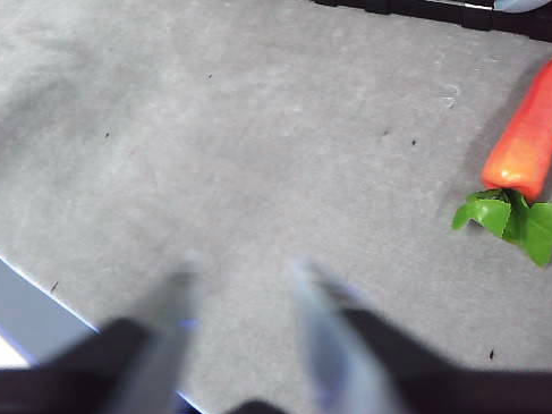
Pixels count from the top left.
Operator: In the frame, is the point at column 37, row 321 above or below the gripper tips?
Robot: The point at column 37, row 321 appears below the gripper tips in the frame.
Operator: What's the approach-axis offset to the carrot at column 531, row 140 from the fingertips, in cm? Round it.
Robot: Something like 22 centimeters.
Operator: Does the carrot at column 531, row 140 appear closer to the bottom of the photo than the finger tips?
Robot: No.
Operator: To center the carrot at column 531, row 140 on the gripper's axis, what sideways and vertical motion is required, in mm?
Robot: Move 196 millimeters to the right and 36 millimeters down.
